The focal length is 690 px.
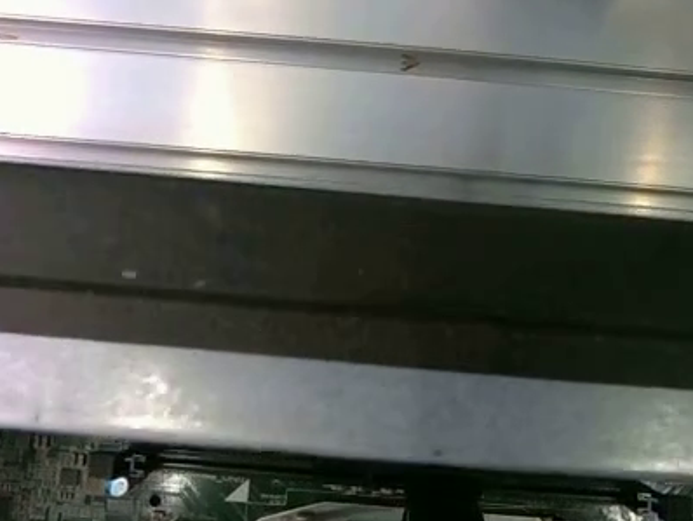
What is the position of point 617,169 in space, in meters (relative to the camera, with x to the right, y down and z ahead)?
(0.091, -0.030, 0.224)

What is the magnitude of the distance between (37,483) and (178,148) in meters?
0.108

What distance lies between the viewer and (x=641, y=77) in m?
0.225

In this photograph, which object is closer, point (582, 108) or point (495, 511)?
point (495, 511)

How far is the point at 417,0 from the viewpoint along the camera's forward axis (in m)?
0.230

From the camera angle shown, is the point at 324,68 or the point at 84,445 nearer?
the point at 84,445

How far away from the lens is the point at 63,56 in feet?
0.766

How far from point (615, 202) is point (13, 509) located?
0.203 metres

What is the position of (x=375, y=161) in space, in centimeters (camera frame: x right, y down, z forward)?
(1.0, -3.3, 22.9)

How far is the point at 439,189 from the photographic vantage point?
0.748 ft

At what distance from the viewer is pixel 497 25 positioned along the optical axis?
0.749 ft

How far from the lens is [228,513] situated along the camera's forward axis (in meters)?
0.196

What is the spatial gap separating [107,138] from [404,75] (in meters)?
0.101

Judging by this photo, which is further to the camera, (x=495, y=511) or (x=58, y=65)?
(x=58, y=65)

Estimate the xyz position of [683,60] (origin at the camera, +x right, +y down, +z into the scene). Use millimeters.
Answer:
(114, -68, 225)

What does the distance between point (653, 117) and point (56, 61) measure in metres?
0.200

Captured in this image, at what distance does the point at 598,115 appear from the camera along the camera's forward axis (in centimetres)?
22.5

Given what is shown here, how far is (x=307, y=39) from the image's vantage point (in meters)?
0.230

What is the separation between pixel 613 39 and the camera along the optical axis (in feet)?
0.742

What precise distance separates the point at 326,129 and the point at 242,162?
0.097ft

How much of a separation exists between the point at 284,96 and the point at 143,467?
12.2 centimetres
